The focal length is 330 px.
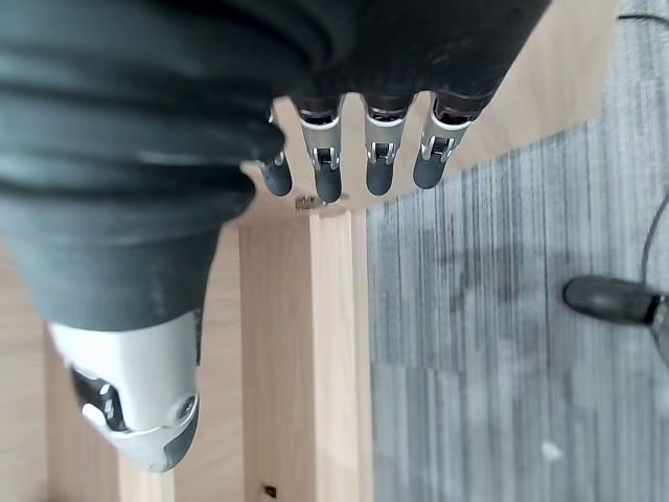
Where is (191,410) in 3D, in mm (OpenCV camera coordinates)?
(-26, 29, 68)

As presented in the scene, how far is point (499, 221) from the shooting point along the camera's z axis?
1.954 ft

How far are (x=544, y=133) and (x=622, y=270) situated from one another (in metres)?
0.241

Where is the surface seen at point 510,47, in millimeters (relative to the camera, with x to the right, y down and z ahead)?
(39, -44, 66)

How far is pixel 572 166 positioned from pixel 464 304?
11.29 inches

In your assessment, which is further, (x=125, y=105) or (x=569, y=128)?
(x=569, y=128)

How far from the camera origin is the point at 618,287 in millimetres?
498

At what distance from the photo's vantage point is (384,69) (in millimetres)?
69

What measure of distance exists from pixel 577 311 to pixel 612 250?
0.106 meters

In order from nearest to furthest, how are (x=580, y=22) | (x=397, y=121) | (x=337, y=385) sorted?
(x=397, y=121), (x=580, y=22), (x=337, y=385)

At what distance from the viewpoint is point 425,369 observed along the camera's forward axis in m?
0.665

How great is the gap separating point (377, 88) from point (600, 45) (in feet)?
1.282

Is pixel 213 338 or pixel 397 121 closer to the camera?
pixel 397 121

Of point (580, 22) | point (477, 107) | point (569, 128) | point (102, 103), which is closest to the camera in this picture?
point (102, 103)

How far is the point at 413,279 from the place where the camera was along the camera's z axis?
0.686 m

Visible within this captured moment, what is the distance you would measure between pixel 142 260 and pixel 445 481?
0.767m

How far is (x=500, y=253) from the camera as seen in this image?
1.950ft

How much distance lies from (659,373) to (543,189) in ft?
1.060

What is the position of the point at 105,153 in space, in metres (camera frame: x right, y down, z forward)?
(-0.026, -0.014, 0.040)

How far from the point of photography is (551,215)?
55.1 cm

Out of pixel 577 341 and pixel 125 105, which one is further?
pixel 577 341

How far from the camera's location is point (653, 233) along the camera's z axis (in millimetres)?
477

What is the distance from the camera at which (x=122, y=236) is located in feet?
0.147
